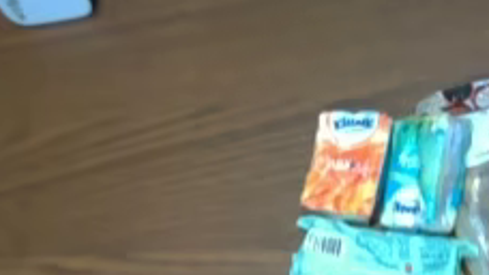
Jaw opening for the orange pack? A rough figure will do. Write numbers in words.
forty-nine millimetres

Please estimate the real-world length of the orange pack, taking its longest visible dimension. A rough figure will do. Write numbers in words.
seventy-six millimetres

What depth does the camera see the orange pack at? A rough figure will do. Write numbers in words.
four hundred ninety-two millimetres

